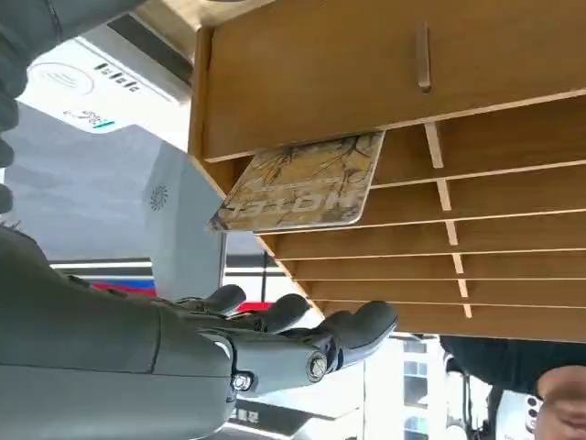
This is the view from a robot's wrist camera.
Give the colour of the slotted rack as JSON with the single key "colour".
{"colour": "brown"}
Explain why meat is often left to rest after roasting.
Resting helps the meat keep more of its juices when it is cut.
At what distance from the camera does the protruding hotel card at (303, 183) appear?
13.1cm
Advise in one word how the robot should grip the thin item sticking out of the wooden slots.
Gently
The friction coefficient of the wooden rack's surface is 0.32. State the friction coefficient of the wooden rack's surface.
It is 0.32.
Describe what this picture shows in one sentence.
A grey robotic hand is beside a brown wooden rack with several slots, and a patterned hotel card is sticking out of one of them.
